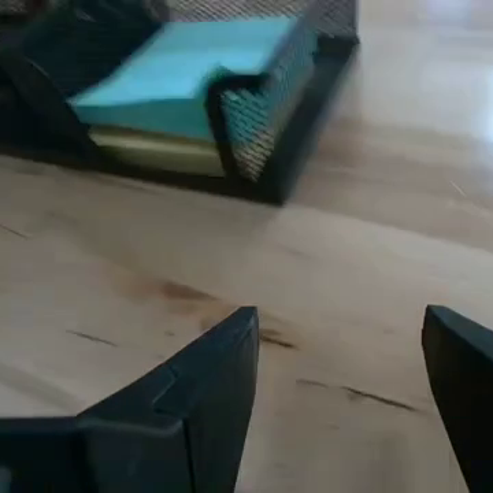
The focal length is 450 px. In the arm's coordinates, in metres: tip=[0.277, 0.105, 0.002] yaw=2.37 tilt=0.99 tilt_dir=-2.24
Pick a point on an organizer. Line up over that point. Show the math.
Organizer: at (17, 76)
Spot straight below the gripper: (351, 354)
Error right in the image ~ -0.116 m
Error up in the image ~ 0.098 m
Image right, in the arm's axes = (cos(yaw), sin(yaw)) = (cos(2.37), sin(2.37)) = (-0.717, 0.697)
Image up, in the arm's axes = (-sin(yaw), cos(yaw)) = (-0.697, -0.717)
Move = error right * image right + error up * image up = -0.116 * (-0.717, 0.697) + 0.098 * (-0.697, -0.717) = (0.015, -0.151) m
Goal = tip + move = (0.277, 0.105) + (0.015, -0.151) = (0.292, -0.046) m
Distance to move = sqrt(0.015**2 + (-0.151)**2) = 0.152 m
Lined up before the move (within 0.02 m)? 0.152 >= 0.02, so no
